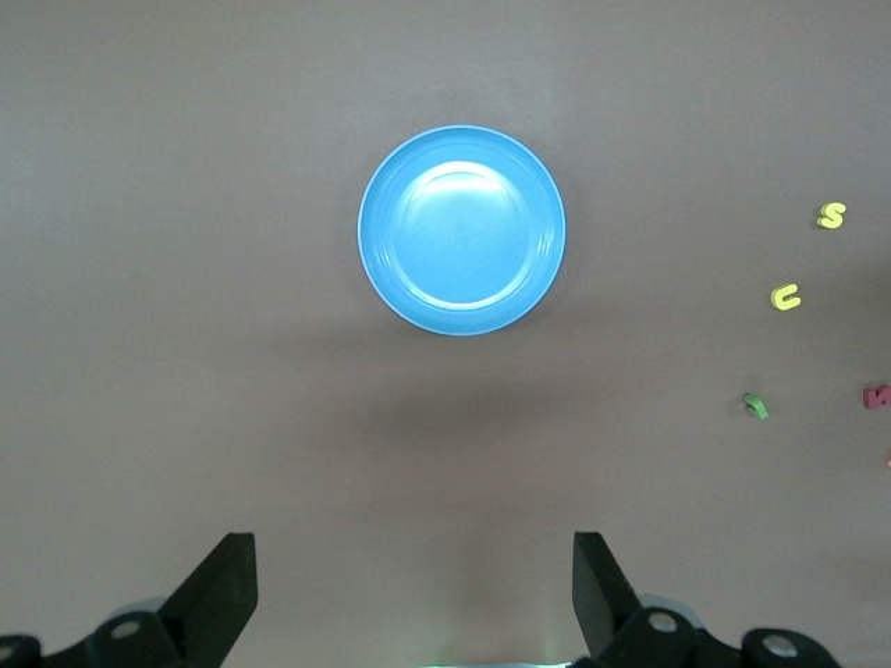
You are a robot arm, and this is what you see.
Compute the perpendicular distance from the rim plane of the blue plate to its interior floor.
About 16 mm
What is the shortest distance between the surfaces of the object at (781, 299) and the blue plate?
About 224 mm
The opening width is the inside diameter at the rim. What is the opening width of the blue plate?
About 185 mm
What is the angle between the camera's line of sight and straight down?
About 13 deg
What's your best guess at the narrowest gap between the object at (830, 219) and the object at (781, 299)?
About 60 mm
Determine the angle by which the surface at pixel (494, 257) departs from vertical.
About 87 deg
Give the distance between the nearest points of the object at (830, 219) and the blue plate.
About 254 mm
